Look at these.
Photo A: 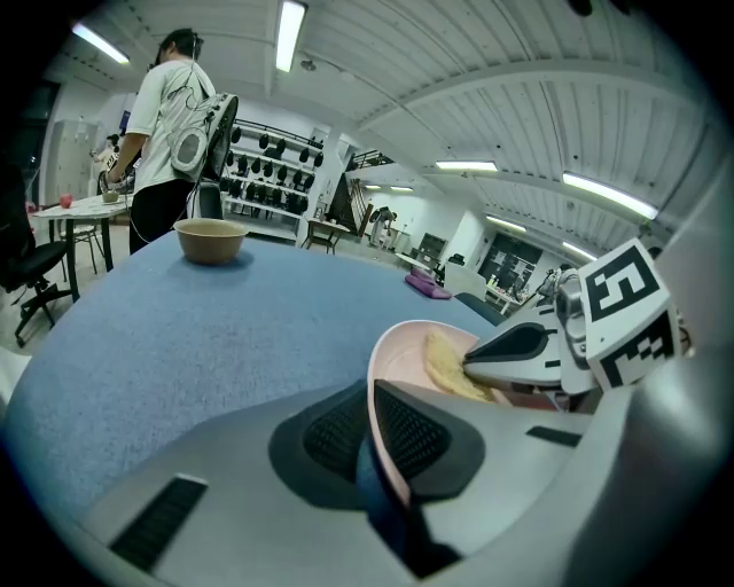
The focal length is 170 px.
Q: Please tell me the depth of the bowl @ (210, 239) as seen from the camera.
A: 17.6 cm
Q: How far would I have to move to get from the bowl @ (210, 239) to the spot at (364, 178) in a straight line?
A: 567.7 cm
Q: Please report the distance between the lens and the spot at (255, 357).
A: 12.1 cm
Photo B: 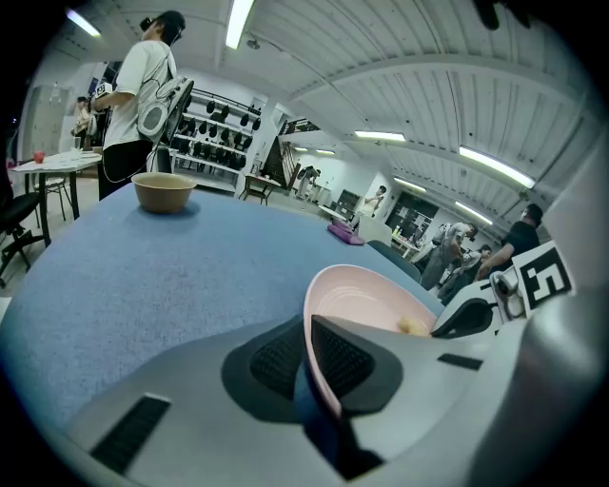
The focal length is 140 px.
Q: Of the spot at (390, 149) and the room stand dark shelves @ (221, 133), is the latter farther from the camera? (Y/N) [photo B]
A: N
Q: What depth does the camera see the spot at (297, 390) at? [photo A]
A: 11.2 cm
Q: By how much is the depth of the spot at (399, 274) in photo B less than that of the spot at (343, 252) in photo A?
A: 331.0 cm
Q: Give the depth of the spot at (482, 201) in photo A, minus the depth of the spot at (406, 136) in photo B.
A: 139.7 cm
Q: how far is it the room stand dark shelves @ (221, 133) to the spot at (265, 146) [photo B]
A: 230.7 cm
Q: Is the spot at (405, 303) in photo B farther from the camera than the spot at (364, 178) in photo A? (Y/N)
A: N
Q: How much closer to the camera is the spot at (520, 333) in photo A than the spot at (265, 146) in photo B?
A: 399.0 cm
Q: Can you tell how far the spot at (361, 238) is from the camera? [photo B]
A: 55.8 cm
